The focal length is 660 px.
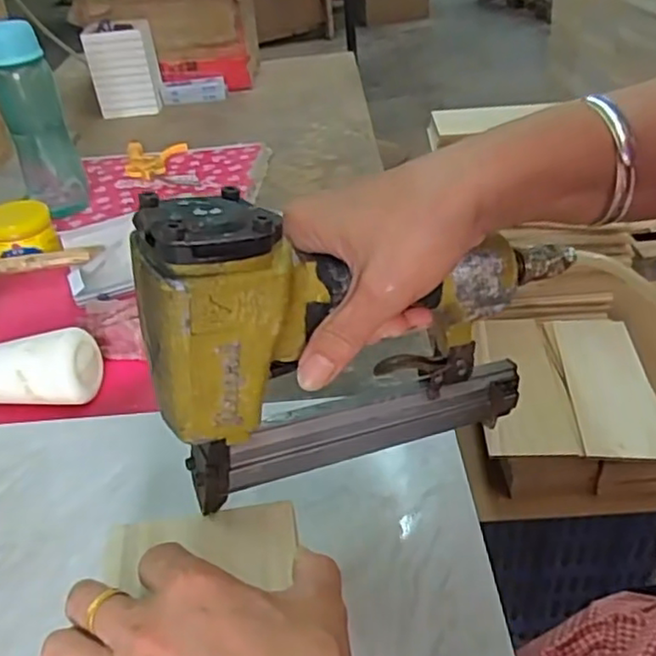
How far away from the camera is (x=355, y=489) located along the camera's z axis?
1.474 feet

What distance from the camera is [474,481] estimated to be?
0.759 meters

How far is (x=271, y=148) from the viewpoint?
3.537 feet

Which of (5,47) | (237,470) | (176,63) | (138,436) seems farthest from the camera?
(176,63)

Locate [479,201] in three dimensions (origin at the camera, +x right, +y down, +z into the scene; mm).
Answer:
(66, -55, 291)

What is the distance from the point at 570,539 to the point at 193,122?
95.2cm

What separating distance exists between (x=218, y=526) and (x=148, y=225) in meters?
0.174

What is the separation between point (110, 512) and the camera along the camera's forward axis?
0.451m

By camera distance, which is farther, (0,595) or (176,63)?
(176,63)

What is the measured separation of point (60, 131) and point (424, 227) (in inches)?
31.98

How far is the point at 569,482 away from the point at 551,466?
0.041 meters

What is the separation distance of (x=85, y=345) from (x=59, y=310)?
7.66 inches

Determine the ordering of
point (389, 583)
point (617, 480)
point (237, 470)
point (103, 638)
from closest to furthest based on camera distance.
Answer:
point (103, 638) < point (237, 470) < point (389, 583) < point (617, 480)

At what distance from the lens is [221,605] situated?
0.845 feet

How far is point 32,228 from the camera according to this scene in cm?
79.9

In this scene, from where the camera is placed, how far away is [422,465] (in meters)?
0.459

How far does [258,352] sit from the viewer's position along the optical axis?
0.286 meters

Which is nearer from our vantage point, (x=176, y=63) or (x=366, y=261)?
(x=366, y=261)

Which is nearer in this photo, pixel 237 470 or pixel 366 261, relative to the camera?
pixel 366 261

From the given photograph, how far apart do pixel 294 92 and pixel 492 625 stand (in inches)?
46.62

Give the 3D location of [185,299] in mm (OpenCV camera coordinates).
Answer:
(-55, -10, 256)

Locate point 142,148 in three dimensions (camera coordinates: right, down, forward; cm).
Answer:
(-31.0, -29.9, 112.9)

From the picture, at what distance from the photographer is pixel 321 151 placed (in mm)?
1047
